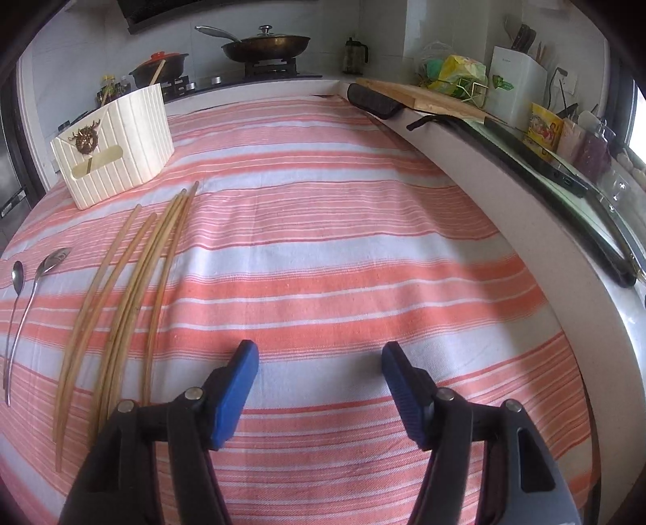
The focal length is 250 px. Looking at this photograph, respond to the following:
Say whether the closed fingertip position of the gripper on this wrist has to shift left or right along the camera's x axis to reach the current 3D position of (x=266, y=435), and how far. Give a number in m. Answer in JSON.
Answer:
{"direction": "left", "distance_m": 0.025}

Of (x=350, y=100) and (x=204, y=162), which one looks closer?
(x=204, y=162)

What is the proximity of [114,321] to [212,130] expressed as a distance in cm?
38.1

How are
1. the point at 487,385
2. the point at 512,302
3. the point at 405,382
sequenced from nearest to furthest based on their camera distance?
the point at 405,382 < the point at 487,385 < the point at 512,302

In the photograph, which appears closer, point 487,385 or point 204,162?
point 487,385

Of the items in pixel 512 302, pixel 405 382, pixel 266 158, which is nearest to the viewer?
pixel 405 382

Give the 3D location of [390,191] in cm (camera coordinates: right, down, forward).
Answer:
(6.7, -8.3, 21.7)

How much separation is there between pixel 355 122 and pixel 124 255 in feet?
1.35

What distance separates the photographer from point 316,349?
0.12m

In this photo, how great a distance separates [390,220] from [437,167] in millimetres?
155

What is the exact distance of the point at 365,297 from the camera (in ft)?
0.46

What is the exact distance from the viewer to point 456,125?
19.6cm

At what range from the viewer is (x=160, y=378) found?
10.6 centimetres

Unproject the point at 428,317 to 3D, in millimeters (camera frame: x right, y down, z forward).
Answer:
(63, 22, 131)

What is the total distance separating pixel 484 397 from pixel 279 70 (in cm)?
97.9

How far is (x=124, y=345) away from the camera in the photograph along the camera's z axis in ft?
0.38

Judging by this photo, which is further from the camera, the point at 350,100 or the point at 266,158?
the point at 350,100

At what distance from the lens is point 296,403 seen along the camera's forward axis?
0.10 metres

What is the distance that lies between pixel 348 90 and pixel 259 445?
634 millimetres

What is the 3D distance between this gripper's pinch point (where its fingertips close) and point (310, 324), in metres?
0.01

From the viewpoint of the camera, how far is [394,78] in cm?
60.9

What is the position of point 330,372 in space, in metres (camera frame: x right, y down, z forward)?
(0.006, 0.045, 0.115)

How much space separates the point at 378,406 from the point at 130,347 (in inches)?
5.74

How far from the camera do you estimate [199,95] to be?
18.84 inches

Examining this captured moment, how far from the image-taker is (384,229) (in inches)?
7.08

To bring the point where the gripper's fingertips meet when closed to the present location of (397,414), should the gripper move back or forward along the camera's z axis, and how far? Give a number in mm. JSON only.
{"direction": "back", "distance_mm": 29}

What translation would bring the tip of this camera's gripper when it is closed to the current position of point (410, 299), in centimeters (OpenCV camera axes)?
(5.3, -2.4, 1.0)
